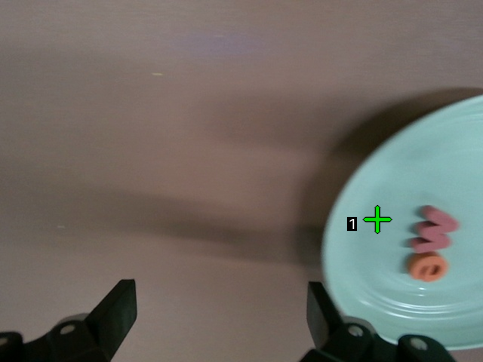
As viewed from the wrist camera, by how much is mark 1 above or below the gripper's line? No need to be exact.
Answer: 28 mm up.
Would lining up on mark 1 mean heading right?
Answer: Yes.
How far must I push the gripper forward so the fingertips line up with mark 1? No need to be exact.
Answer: 46 mm.
